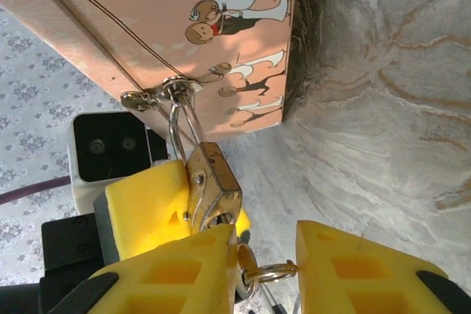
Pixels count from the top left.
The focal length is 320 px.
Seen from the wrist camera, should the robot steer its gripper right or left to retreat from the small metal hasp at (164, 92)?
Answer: right
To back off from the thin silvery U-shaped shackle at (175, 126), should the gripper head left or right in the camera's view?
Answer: right
